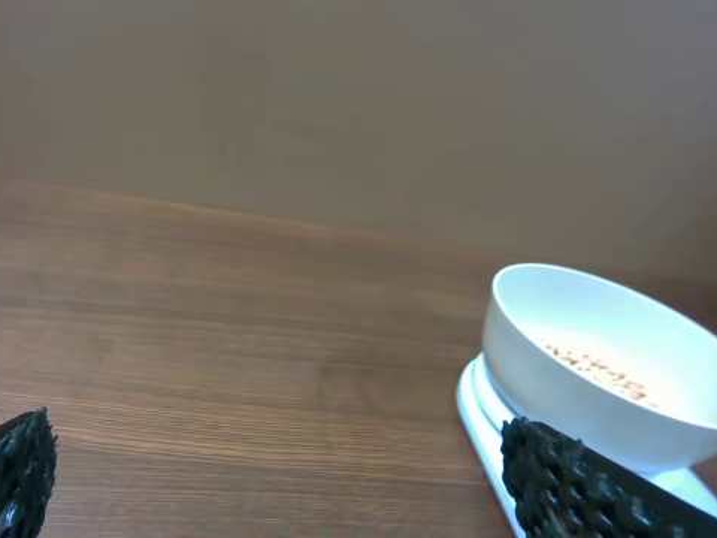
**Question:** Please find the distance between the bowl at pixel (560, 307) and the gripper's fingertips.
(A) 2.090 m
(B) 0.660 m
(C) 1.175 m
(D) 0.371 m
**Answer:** (D)

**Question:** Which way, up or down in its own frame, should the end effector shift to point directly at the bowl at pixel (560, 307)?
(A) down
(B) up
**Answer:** (A)

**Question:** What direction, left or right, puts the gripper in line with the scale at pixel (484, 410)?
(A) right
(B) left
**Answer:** (A)

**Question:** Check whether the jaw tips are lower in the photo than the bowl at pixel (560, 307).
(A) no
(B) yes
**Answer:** (B)

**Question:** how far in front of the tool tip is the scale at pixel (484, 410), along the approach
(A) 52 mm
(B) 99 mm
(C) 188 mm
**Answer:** (C)

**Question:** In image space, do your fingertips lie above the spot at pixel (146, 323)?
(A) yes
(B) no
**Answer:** (B)

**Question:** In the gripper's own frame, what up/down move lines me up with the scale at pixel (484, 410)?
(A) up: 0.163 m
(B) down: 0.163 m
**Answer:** (B)

